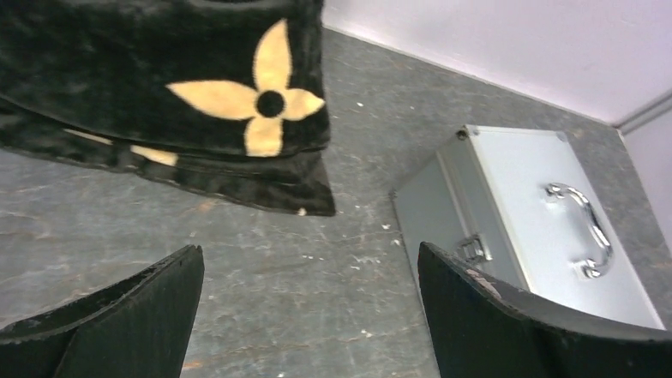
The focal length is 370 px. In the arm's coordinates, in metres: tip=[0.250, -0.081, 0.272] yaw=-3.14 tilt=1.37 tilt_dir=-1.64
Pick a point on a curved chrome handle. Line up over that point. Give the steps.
Curved chrome handle: at (595, 269)
Where the gripper would land: (226, 340)
Offset right in the picture ≈ 0.319 m
Offset up in the picture ≈ 0.053 m
Picture right, in the arm's axes = (cos(yaw), sin(yaw)) = (cos(-3.14), sin(-3.14)) = (-1.000, -0.002)
Picture up, in the arm's axes = (-sin(yaw), cos(yaw)) = (0.002, -1.000)
Move = offset right · picture right + offset up · picture up = 0.319 · (-1.000, -0.002) + 0.053 · (0.002, -1.000) = (-0.319, -0.054) m
Goal = tip + move = (0.250, -0.081) + (-0.319, -0.054) = (-0.069, -0.135) m
Length of the move = √((-0.319)² + (-0.054)²) = 0.324 m
Lined up before moving (within 0.02 m)? 0.324 ≥ 0.02, so no
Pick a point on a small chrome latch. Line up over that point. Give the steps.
Small chrome latch: at (473, 253)
Where the gripper would land: (226, 340)
Offset right in the picture ≈ 0.220 m
Offset up in the picture ≈ 0.075 m
Picture right, in the arm's axes = (cos(yaw), sin(yaw)) = (cos(-3.14), sin(-3.14)) = (-1.000, -0.002)
Picture up, in the arm's axes = (-sin(yaw), cos(yaw)) = (0.002, -1.000)
Move = offset right · picture right + offset up · picture up = 0.220 · (-1.000, -0.002) + 0.075 · (0.002, -1.000) = (-0.220, -0.075) m
Goal = tip + move = (0.250, -0.081) + (-0.220, -0.075) = (0.030, -0.156) m
Length of the move = √((-0.220)² + (-0.075)²) = 0.232 m
Lined up before moving (within 0.02 m)? 0.232 ≥ 0.02, so no
